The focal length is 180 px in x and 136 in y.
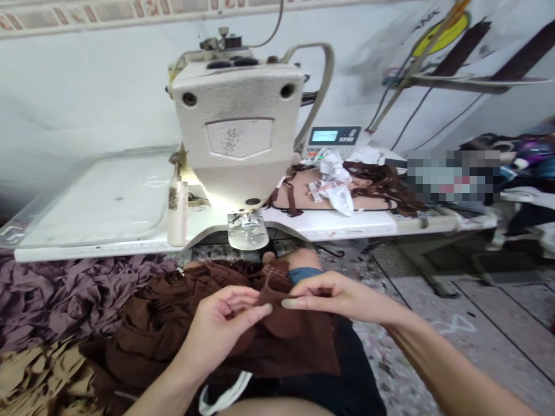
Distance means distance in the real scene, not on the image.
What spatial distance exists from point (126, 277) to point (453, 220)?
1.27m

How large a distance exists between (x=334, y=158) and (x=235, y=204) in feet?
1.59

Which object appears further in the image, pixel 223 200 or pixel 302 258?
pixel 302 258

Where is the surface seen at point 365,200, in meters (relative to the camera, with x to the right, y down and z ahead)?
(0.217, -0.025, 0.554)

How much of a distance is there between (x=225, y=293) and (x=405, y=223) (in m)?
0.49

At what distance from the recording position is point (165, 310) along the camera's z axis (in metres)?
0.33

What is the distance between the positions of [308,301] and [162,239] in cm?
35.6

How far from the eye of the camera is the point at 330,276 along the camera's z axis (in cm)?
29.2

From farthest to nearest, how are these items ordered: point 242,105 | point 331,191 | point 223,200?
1. point 331,191
2. point 223,200
3. point 242,105

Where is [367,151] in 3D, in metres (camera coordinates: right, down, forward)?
(0.321, -0.283, 0.800)

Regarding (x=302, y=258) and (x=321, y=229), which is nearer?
(x=321, y=229)

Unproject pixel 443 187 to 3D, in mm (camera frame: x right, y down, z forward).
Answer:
(390, -67, 572)

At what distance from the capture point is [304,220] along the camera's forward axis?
1.666 ft

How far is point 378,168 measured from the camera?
636 mm

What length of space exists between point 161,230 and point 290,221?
1.107ft

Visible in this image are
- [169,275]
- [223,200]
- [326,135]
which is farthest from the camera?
[326,135]

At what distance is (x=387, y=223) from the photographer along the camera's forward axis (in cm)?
53.7

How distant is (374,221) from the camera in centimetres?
53.2

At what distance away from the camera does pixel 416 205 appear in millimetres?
575

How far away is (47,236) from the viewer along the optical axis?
13.70 inches

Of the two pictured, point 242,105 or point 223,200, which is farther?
point 223,200

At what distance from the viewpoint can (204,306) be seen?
0.24 metres

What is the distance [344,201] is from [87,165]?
94.6cm
